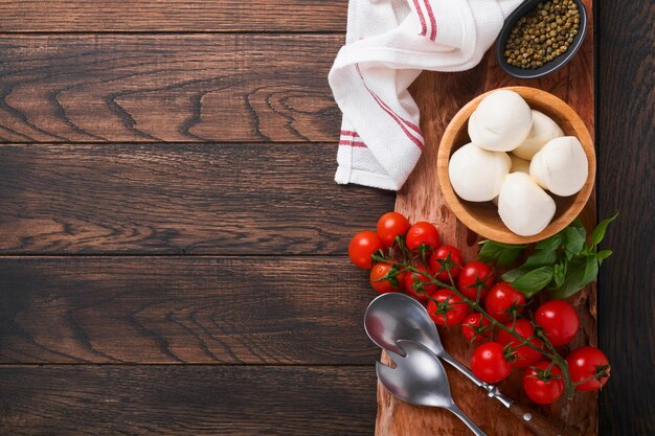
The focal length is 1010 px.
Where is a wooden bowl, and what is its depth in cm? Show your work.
Pixel: (489, 210)
Opposite edges: (453, 212), (583, 122)
Size in the image = √((583 − 453)² + (212 − 122)²) = 158 px
Real size ≈ 12.0 cm
Distance from the camera = focal length × real size / size in the image = 1010 × 12.0 / 158 = 76.7 cm
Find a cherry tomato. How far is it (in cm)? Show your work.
Pixel: (558, 321)
Opposite edges: (545, 302), (570, 341)
Size in the image = √((570 − 545)² + (341 − 302)²) = 46 px
Real size ≈ 3.6 cm
Distance from the camera = focal length × real size / size in the image = 1010 × 3.6 / 46 = 79.0 cm
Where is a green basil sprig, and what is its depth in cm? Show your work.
Pixel: (552, 260)
Opposite edges: (481, 260), (610, 251)
Size in the image = √((610 − 481)² + (260 − 251)²) = 129 px
Real size ≈ 10.0 cm
Distance from the camera = focal length × real size / size in the image = 1010 × 10.0 / 129 = 78.3 cm
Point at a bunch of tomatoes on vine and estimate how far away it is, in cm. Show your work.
Pixel: (482, 311)
Opposite edges: (363, 231), (600, 388)
Size in the image = √((600 − 363)² + (388 − 231)²) = 284 px
Real size ≈ 22.6 cm
Distance from the camera = focal length × real size / size in the image = 1010 × 22.6 / 284 = 80.4 cm
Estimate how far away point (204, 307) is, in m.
0.898
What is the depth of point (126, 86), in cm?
90.1
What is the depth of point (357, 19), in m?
0.847
